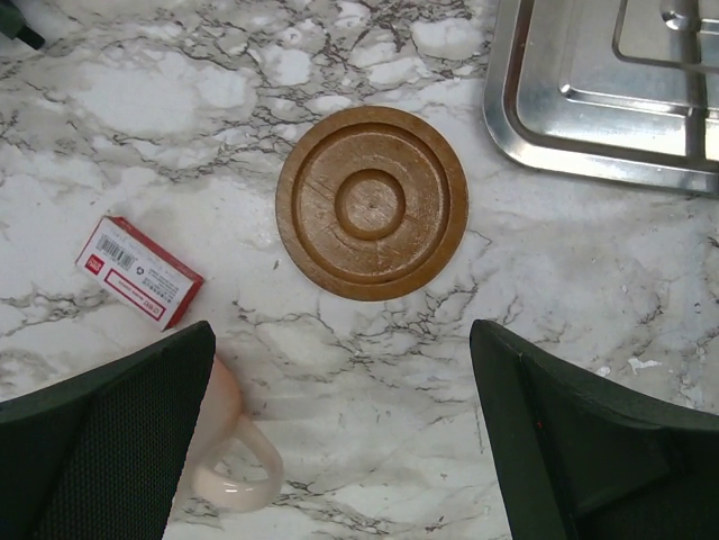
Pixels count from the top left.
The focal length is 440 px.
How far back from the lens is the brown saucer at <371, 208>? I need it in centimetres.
25.4
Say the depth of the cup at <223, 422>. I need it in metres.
0.241
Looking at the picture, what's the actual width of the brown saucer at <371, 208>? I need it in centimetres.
10.8
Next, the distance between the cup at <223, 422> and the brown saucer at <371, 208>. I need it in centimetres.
14.5
